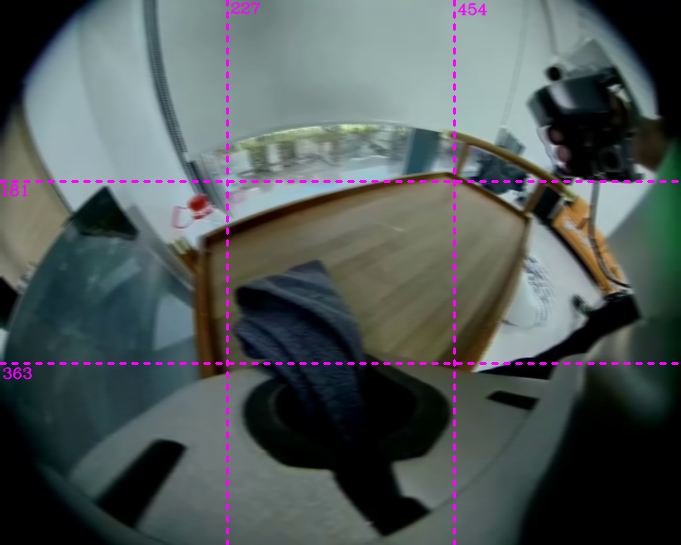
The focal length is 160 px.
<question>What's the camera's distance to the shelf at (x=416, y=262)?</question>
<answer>around 185 mm</answer>
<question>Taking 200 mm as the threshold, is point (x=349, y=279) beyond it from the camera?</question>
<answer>no</answer>
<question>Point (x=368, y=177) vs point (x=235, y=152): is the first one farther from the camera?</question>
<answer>yes</answer>
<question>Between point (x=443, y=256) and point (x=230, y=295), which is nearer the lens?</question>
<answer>point (x=230, y=295)</answer>
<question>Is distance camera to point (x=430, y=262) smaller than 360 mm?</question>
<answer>yes</answer>
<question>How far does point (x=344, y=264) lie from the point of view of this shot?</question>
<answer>around 181 mm</answer>
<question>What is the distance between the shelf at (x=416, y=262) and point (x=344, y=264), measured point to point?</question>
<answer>around 89 mm</answer>
